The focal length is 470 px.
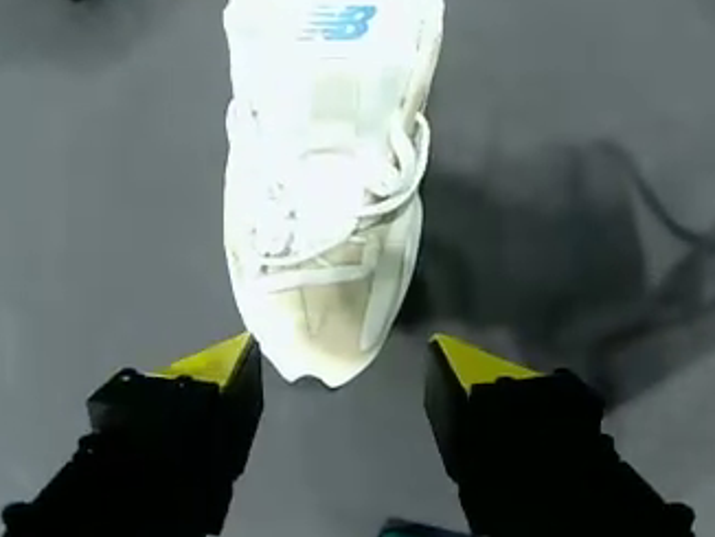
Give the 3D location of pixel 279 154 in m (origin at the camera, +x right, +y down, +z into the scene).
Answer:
(-0.033, -0.047, 0.187)

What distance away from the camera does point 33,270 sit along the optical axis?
0.943 ft

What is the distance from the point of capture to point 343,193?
191 mm

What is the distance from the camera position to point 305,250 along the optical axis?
0.197 metres

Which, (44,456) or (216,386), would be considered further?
(44,456)

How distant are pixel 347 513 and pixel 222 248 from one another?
207 millimetres

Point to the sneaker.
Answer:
(332,117)

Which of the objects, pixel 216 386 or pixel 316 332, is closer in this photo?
pixel 216 386

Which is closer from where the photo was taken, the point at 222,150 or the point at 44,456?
the point at 222,150

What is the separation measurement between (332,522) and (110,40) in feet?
1.246

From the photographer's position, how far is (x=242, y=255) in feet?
0.695

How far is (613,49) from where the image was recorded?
10.30 inches

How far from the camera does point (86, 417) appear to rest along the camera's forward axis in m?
0.300

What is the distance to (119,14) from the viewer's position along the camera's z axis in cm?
26.4

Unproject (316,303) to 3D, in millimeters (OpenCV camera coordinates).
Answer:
(-19, 17, 217)

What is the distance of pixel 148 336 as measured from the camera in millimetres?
290

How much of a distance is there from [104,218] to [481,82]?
266mm

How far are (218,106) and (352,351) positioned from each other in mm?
171
